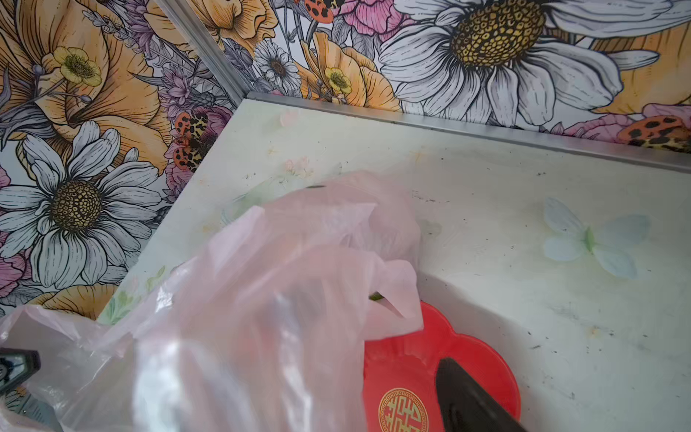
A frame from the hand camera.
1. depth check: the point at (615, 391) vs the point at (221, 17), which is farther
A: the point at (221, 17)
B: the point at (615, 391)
A
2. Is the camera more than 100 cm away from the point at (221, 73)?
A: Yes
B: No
B
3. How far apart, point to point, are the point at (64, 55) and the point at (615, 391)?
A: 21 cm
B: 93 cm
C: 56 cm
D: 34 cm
B
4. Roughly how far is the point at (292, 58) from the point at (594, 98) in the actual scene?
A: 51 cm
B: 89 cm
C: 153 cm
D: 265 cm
A
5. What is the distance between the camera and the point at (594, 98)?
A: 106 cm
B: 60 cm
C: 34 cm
C
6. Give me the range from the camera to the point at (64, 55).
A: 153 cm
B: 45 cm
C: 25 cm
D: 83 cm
B
